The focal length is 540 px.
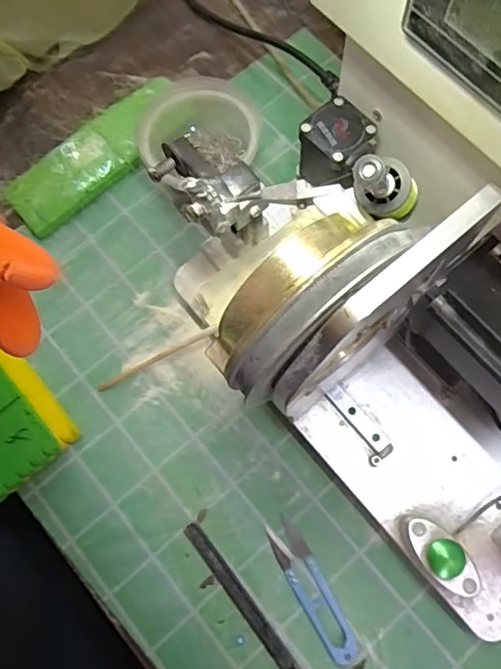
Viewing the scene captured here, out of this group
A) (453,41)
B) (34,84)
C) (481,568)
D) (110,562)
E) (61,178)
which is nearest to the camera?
(453,41)

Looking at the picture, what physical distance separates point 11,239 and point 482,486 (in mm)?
345

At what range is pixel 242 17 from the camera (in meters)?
0.556

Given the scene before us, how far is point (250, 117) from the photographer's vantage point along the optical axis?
45.7cm

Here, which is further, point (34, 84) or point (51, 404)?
point (34, 84)

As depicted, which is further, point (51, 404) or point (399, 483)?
point (51, 404)

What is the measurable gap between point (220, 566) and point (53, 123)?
428 mm

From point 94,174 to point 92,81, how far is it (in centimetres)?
11.5

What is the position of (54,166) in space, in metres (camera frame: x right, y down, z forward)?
(-0.176, -0.151, 0.493)

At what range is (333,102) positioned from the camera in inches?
14.86

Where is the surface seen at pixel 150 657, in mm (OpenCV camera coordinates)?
(-70, 227, 384)

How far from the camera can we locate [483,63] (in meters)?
0.218

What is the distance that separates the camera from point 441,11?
0.717 feet

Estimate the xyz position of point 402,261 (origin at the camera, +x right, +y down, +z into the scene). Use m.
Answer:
(0.065, -0.031, 0.228)

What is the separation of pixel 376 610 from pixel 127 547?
0.611 feet

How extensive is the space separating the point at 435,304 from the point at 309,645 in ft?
0.828

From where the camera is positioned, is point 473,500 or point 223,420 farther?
point 223,420

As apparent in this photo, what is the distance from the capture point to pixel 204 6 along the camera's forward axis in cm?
56.2

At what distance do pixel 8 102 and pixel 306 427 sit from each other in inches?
17.12

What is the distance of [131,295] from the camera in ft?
1.534

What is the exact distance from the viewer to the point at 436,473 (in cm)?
38.4

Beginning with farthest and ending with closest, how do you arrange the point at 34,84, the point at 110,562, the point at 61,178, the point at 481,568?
the point at 34,84 → the point at 61,178 → the point at 110,562 → the point at 481,568

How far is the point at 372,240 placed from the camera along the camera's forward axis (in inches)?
9.61
